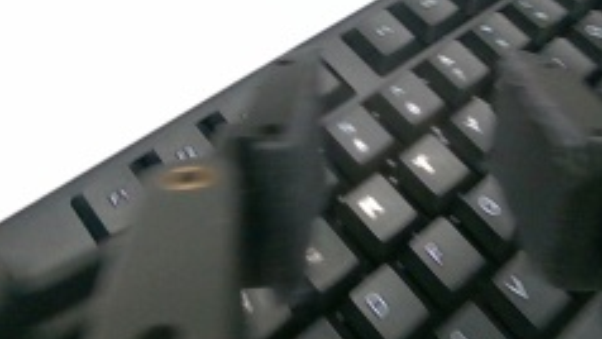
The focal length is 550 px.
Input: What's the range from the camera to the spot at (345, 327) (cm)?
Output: Roughly 12.5 cm.
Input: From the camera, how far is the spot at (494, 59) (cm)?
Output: Somewhere near 15.6 cm.
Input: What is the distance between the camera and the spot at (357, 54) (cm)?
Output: It's about 16.0 cm away.
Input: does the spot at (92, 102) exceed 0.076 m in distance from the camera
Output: yes
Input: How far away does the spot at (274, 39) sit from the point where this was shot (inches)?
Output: Depth: 7.4 in.
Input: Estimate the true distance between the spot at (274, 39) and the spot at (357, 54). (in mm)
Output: Roughly 38 mm in a straight line.
